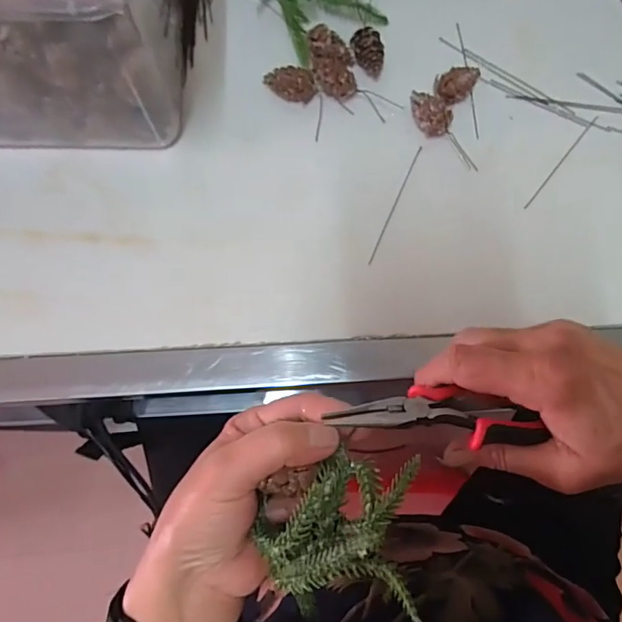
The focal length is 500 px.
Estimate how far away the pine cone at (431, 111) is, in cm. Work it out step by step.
Edges: (428, 93), (428, 138)
Actual span ≈ 3.3 cm
Apparent span = 138 - 93 = 45 px
Distance = focal length × actual span / apparent span = 500 × 3.3 / 45 = 36.7 cm
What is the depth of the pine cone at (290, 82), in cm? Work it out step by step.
Edges: (262, 81), (318, 90)
Actual span ≈ 4.1 cm
Apparent span = √((318 - 262)² + (90 - 81)²) = 57 px
Distance = focal length × actual span / apparent span = 500 × 4.1 / 57 = 36.0 cm
